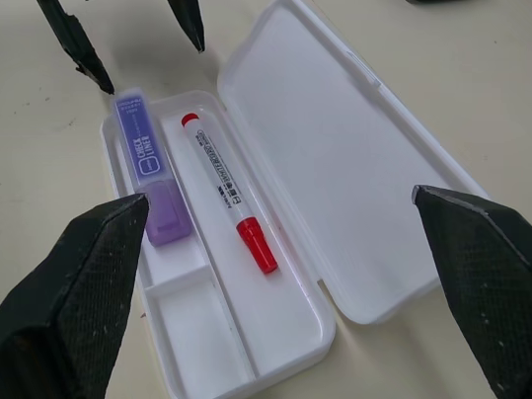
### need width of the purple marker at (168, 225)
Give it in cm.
2.4 cm

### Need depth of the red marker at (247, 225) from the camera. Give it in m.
0.232 m

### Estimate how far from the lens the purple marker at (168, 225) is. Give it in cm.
22.8 cm

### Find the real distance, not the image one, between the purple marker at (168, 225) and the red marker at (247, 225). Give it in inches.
1.8 in

